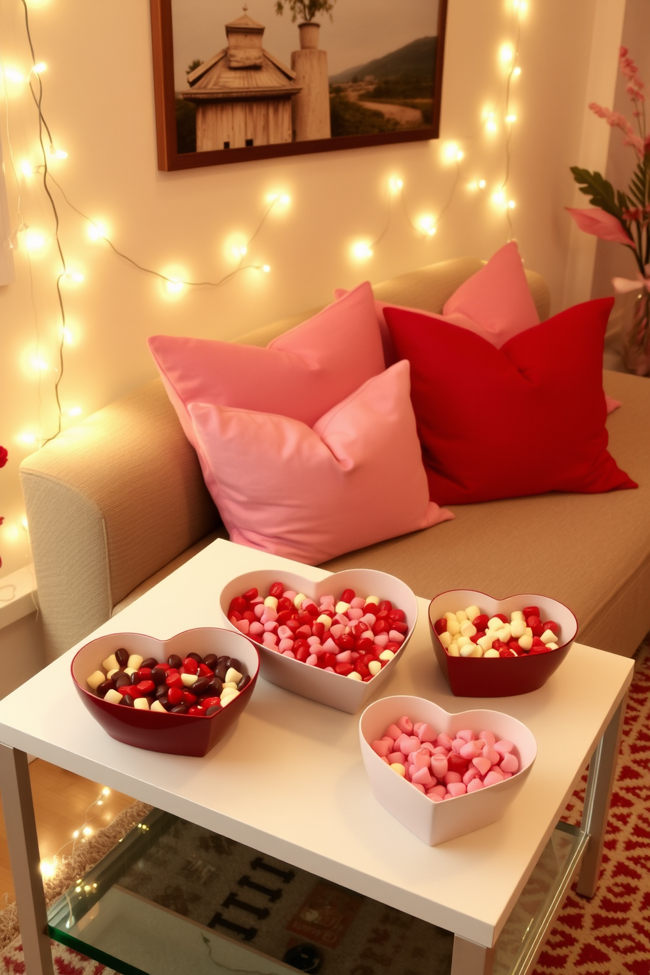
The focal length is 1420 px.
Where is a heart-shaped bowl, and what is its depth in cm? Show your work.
Location: (317, 675)
Endpoints: (221, 611), (404, 647)
Apparent size = sqrt((404 - 221)^2 + (647 - 611)^2) = 187 px
Physical size ≈ 25.9 cm
Depth = focal length * physical size / apparent size = 1420 * 25.9 / 187 = 196.7 cm
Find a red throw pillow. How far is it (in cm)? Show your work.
Location: (511, 405)
Endpoints: (411, 379), (635, 483)
Apparent size = sqrt((635 - 411)^2 + (483 - 379)^2) = 247 px
Physical size ≈ 49.2 cm
Depth = focal length * physical size / apparent size = 1420 * 49.2 / 247 = 282.9 cm
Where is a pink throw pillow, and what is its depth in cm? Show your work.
Location: (319, 473)
Endpoints: (211, 479), (422, 467)
Apparent size = sqrt((422 - 211)^2 + (479 - 467)^2) = 211 px
Physical size ≈ 37.2 cm
Depth = focal length * physical size / apparent size = 1420 * 37.2 / 211 = 250.4 cm
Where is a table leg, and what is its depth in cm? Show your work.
Location: (599, 801)
Endpoints: (584, 896), (625, 697)
Apparent size = sqrt((625 - 584)^2 + (896 - 697)^2) = 203 px
Physical size ≈ 32.1 cm
Depth = focal length * physical size / apparent size = 1420 * 32.1 / 203 = 224.5 cm
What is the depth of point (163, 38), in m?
2.55
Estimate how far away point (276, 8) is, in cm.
279.1
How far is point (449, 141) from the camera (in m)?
3.57
